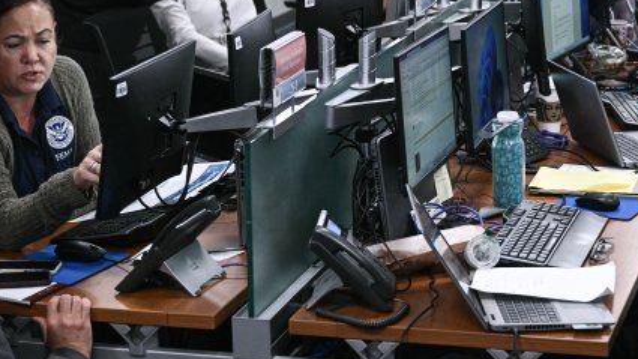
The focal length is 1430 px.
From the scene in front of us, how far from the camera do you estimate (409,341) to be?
2538 millimetres

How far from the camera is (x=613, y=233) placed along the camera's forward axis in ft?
9.94

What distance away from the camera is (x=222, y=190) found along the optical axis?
3.41 metres

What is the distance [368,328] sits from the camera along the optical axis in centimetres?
256

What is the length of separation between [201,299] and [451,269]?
1.56 feet

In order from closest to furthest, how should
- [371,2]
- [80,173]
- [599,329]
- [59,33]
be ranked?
[599,329]
[80,173]
[371,2]
[59,33]

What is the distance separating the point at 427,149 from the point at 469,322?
0.53 metres

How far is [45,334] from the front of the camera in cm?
265

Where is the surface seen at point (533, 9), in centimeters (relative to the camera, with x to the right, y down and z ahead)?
(59, -47, 392)

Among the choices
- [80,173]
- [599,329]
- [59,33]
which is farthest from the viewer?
[59,33]

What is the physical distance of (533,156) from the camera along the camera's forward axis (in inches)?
143

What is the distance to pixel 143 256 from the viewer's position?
109 inches

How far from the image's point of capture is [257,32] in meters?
3.42

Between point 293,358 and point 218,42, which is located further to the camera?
point 218,42

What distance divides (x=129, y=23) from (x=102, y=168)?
5.21 feet

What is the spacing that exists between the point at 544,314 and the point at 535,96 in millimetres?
1618

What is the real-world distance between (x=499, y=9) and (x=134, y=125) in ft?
3.41

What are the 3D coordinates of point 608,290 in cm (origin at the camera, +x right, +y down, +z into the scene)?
(54, 21, 264)

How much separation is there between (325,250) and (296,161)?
23 centimetres

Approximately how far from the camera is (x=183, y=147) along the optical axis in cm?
305

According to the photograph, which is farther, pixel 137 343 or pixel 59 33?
pixel 59 33

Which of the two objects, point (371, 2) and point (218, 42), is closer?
point (371, 2)

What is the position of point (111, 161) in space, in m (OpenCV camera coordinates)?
(-0.41, -0.04, 2.84)
